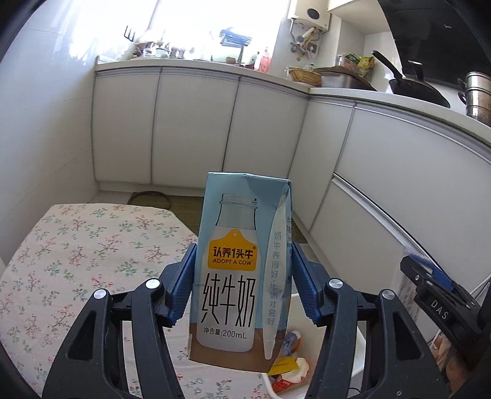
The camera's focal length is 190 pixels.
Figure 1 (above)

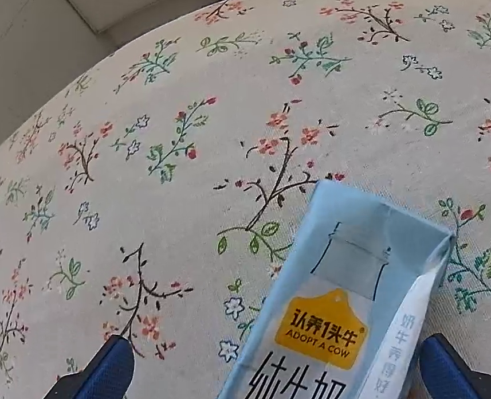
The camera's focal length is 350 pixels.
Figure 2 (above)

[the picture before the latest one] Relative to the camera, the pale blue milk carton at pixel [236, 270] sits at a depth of 9.3 cm.
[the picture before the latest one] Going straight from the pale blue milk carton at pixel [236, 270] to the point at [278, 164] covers 103.0 cm.
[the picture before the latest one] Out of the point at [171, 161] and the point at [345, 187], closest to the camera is the point at [345, 187].
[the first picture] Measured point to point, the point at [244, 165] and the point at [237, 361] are 100.5 cm apart.
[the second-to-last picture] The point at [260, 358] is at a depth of 7.4 cm.
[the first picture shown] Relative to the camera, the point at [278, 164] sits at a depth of 107.5 cm.
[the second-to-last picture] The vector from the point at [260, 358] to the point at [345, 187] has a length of 70.6 cm.
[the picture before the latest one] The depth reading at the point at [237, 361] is 7.2 cm.
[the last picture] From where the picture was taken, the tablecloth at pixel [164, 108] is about 20.1 cm away.
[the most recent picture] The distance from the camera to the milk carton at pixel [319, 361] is 9.5 cm.
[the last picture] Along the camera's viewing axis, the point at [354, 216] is 10.5 cm out.
